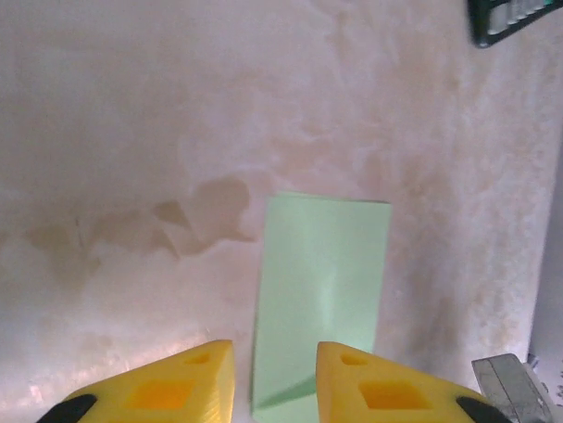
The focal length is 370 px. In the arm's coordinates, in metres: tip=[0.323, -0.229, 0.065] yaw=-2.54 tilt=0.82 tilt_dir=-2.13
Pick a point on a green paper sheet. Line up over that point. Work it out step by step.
Green paper sheet: at (325, 245)
Going straight down, the gripper lands at: (174, 305)
Gap right in the image ≈ 0.084 m
Gap up in the image ≈ 0.011 m
Image right, in the arm's axes = (cos(yaw), sin(yaw)) = (cos(-2.54), sin(-2.54)) = (-0.824, -0.566)
Image up, in the arm's axes = (-sin(yaw), cos(yaw)) = (0.566, -0.824)
Move = gap right · image right + gap up · image up = 0.084 · (-0.824, -0.566) + 0.011 · (0.566, -0.824) = (-0.063, -0.057) m
New position = tip + move = (0.323, -0.229) + (-0.063, -0.057) = (0.260, -0.286) m
Distance to move = √((-0.063)² + (-0.057)²) = 0.085 m
Lined up already (within 0.02 m)? 0.085 ≥ 0.02, so no
